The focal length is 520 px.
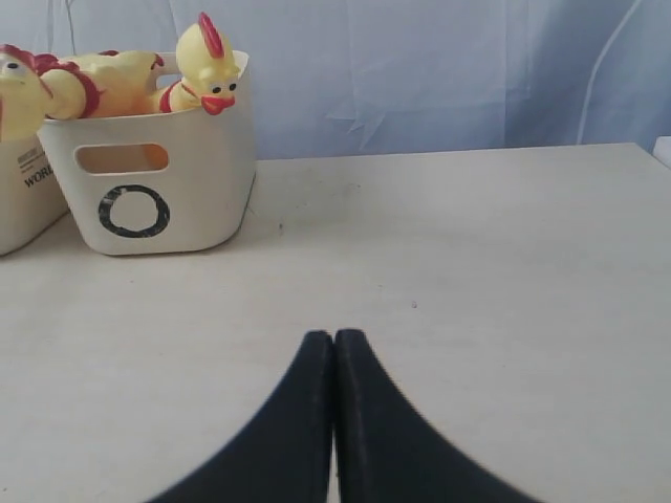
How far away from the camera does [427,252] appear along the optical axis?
48.8cm

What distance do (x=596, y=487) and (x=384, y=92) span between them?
599 millimetres

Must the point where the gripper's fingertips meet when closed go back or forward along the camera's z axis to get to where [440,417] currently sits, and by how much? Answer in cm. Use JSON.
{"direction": "forward", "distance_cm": 20.7}

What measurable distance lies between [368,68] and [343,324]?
46.5 cm

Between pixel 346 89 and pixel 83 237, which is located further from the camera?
pixel 346 89

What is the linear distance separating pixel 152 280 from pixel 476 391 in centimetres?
29.8

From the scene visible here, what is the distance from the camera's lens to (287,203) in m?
0.59

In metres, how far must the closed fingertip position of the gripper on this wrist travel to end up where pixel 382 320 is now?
0.29

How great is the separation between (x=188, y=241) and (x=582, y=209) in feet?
1.31

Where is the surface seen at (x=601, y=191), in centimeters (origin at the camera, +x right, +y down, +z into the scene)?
(29.2, -4.2, 56.9)

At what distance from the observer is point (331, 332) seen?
40.0cm

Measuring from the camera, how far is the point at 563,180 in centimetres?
59.6

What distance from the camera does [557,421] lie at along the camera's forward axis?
1.050 ft

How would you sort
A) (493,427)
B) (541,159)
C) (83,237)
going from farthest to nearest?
(541,159), (83,237), (493,427)

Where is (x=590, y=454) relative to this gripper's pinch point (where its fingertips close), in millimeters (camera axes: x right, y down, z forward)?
(148, 97, 180)

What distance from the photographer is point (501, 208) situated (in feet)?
1.81

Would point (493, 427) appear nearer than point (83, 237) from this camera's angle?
Yes

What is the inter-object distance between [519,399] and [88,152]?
1.312 feet

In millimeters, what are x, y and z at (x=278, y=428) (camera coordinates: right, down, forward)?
(-8, 29, 77)

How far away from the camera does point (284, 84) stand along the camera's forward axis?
30.54 inches

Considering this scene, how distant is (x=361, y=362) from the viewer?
9.8 centimetres

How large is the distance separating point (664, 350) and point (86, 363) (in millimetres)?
417

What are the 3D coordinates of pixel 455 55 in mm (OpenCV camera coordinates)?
(172, -247, 732)

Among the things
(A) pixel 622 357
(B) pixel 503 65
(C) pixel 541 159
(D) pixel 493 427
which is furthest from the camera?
(B) pixel 503 65

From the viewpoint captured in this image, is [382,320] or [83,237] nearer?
[382,320]

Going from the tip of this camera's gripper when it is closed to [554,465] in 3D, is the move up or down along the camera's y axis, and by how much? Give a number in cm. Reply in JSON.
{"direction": "down", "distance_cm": 10.2}

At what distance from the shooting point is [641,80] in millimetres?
742
